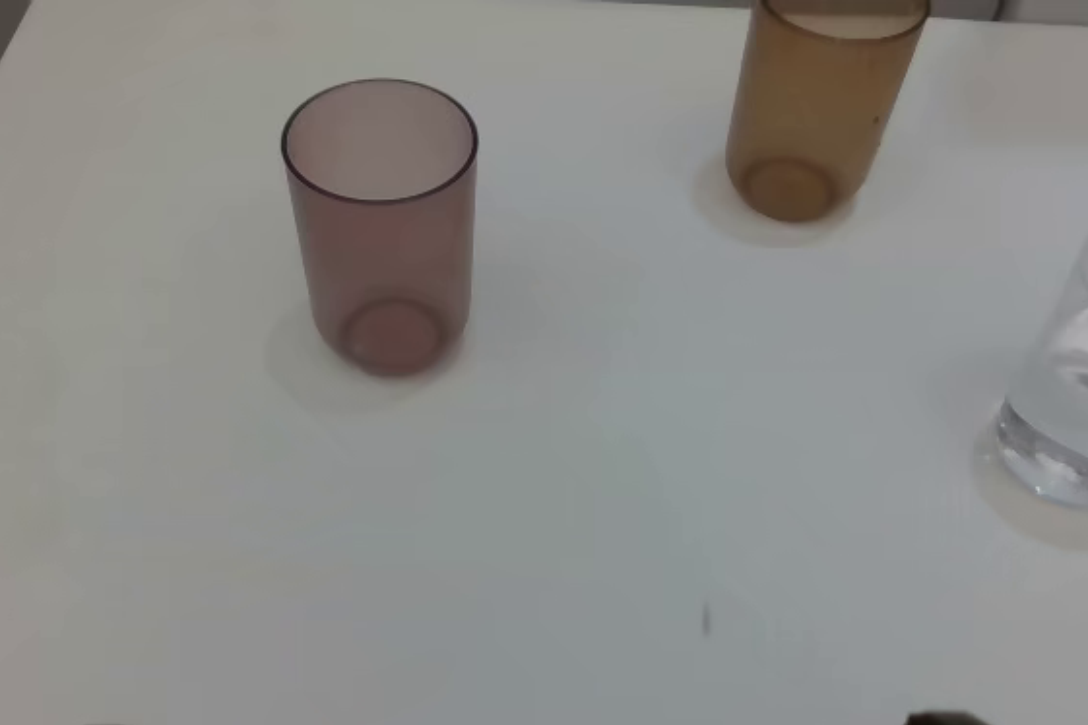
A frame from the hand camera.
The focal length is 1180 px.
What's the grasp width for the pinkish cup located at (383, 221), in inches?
Approx. 2.4 inches.
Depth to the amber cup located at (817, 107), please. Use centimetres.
Approx. 46.1 centimetres.
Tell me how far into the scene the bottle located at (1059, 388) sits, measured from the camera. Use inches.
Approx. 15.7 inches.
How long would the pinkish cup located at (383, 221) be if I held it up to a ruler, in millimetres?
Approx. 104 millimetres.
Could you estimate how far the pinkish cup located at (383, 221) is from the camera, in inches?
Approx. 14.8 inches.
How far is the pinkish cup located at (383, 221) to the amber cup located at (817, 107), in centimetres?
Approx. 19.2 centimetres.
